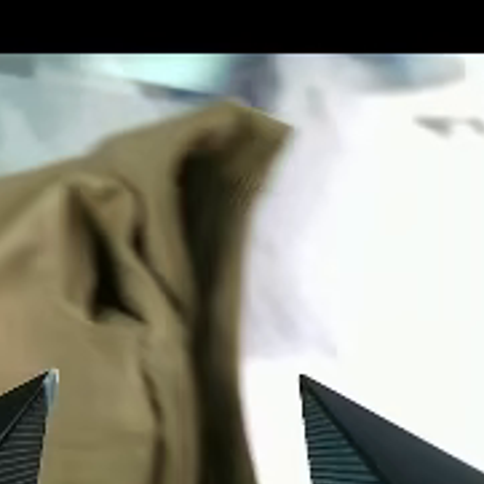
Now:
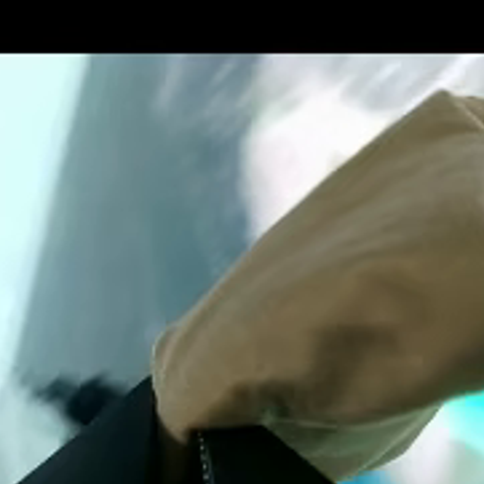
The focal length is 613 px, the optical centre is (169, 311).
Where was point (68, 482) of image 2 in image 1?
on the gripper
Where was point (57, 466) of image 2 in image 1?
on the gripper
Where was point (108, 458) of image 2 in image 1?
on the gripper
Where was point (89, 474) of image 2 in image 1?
on the gripper
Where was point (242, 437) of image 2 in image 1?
on the gripper
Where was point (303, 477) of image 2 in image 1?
on the gripper
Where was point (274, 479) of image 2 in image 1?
on the gripper
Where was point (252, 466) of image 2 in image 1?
on the gripper
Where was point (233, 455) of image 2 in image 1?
on the gripper
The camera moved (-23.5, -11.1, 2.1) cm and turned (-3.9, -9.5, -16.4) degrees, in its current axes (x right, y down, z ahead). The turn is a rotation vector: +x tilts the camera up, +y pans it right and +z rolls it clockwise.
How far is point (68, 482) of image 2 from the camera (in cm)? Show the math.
In image 1: it moves with the camera, so can't triangulate
Depth by eye ≈ 13.1 cm
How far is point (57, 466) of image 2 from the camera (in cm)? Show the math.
In image 1: it moves with the camera, so can't triangulate
Depth by eye ≈ 13.7 cm
